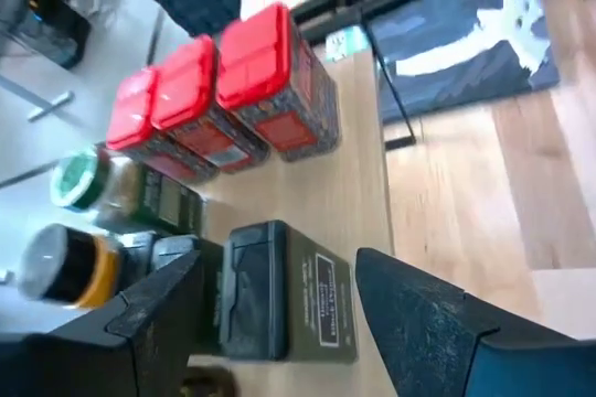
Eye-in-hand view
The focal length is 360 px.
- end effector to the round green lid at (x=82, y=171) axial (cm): 11.6
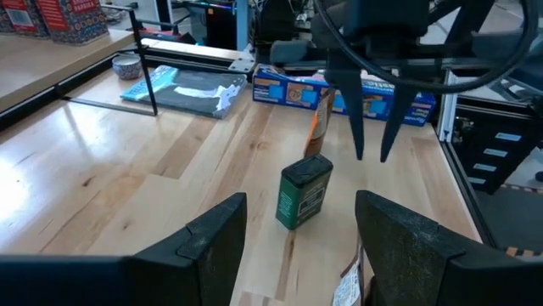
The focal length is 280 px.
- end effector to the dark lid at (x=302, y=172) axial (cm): 17.8
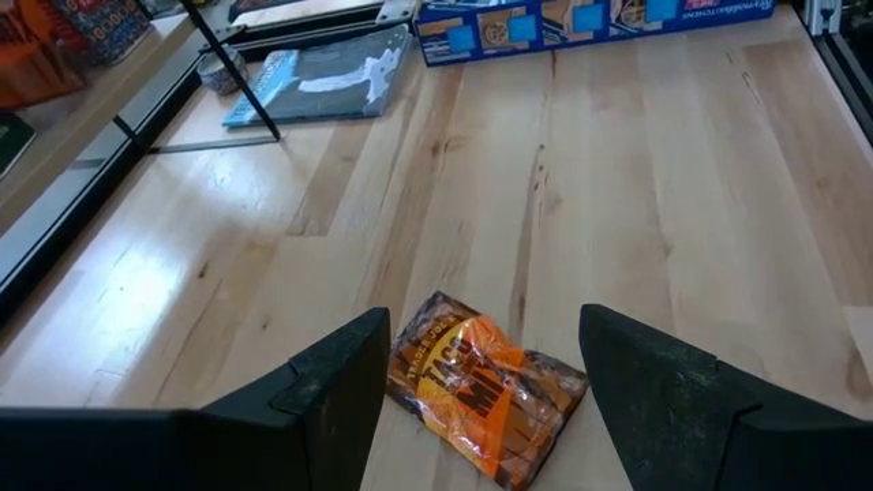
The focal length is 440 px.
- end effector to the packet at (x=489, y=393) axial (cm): 11.2
